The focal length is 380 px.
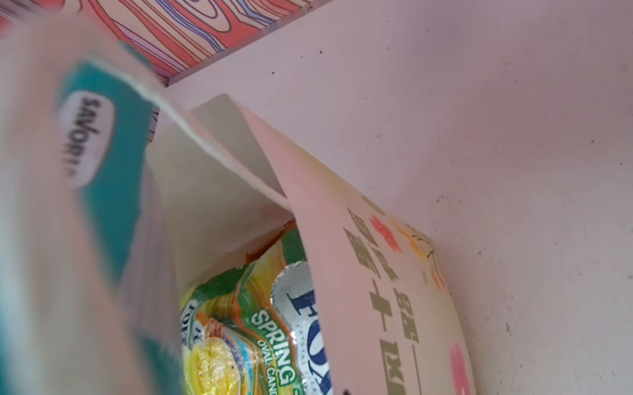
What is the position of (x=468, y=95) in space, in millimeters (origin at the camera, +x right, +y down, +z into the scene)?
(153, -96, 375)

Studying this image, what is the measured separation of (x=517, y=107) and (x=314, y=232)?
0.990 ft

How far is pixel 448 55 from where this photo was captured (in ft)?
1.322

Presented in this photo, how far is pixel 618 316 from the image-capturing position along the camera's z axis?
0.255 meters

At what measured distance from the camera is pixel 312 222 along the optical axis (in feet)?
0.400

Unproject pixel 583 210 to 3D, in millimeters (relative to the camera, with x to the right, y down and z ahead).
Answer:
(210, 10, 285)

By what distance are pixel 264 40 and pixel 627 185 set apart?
1.784ft

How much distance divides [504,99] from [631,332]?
0.675ft

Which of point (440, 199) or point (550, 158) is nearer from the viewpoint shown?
point (550, 158)

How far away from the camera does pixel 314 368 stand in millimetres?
196

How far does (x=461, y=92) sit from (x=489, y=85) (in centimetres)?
2.8

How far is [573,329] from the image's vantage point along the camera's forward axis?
0.270 metres

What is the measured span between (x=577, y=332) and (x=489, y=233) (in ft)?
0.313

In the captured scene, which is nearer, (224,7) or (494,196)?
(494,196)

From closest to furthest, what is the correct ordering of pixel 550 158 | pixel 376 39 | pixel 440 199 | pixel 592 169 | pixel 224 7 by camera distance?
pixel 592 169, pixel 550 158, pixel 440 199, pixel 376 39, pixel 224 7

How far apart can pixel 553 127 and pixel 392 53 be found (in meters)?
0.207

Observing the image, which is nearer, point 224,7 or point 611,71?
point 611,71

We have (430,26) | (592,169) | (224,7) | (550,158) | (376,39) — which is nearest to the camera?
(592,169)

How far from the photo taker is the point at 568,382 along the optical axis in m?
0.263

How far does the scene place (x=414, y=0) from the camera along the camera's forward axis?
45.4cm

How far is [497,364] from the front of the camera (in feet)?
0.967

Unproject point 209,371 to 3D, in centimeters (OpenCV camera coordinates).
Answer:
(-6.5, 10.0, 23.1)

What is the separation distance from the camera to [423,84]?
0.413 metres
